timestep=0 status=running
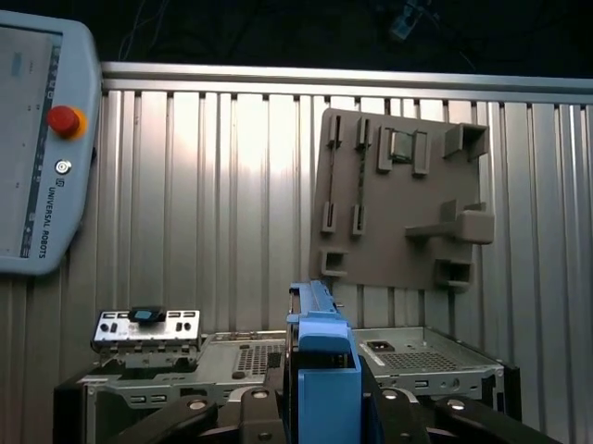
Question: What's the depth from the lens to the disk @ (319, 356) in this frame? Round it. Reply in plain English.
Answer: 12 cm from the camera.

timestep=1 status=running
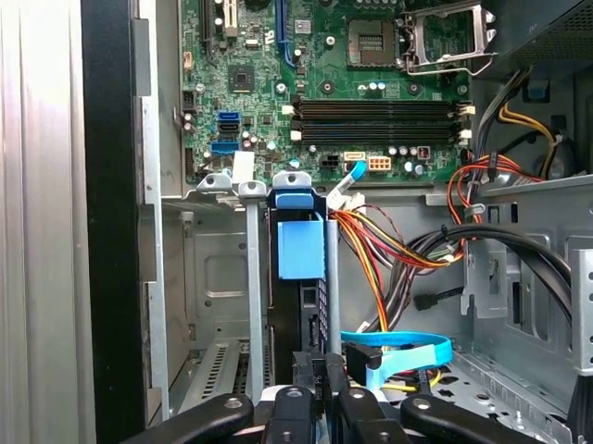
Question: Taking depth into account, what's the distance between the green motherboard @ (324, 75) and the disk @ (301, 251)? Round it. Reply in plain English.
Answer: ~20 cm

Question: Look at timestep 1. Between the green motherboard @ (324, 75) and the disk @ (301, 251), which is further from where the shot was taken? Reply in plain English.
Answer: I think the green motherboard.

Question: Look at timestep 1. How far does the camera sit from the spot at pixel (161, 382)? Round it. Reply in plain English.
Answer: That's 15 cm.

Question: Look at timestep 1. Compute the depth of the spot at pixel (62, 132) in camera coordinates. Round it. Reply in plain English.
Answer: Looks like 31 cm.

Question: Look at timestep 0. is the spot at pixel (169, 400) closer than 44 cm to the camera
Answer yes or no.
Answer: Yes

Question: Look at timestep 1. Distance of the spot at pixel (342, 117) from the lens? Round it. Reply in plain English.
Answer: Close to 31 cm.

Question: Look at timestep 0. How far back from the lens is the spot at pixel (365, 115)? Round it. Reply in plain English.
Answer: Its depth is about 47 cm.

